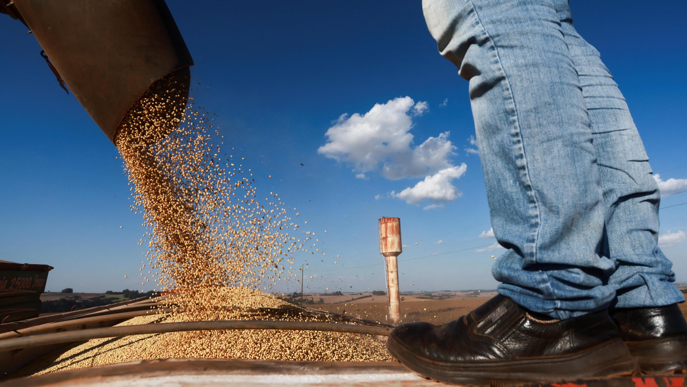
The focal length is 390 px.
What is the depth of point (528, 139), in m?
0.464
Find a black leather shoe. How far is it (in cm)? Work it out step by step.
Location: (512, 347)
Edges: (387, 347), (626, 347)
Size in pixels = 626 − 387 = 239 px
True size ≈ 28.5 cm
Depth = focal length × true size ÷ size in pixels = 390 × 28.5 ÷ 239 = 46.5 cm
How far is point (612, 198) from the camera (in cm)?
52.4
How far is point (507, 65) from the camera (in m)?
0.475
